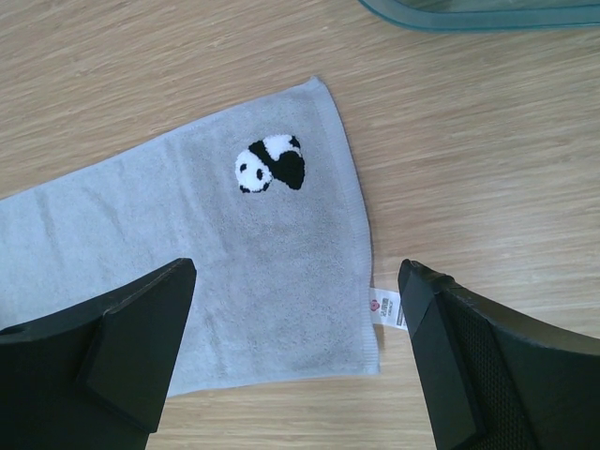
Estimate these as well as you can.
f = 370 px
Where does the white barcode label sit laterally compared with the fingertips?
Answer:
Right: 74 mm.
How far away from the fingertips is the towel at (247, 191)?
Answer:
198 mm.
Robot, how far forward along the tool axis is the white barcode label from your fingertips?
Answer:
60 mm.
